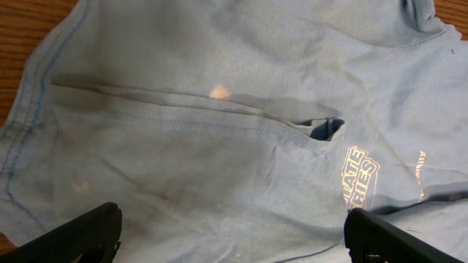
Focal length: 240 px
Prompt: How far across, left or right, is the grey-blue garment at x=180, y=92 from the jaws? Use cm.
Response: left by 3.4

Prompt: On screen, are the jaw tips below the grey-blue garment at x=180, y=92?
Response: yes

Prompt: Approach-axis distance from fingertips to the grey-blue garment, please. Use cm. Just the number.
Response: 7.7

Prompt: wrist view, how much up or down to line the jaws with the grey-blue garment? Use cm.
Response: up by 2.8

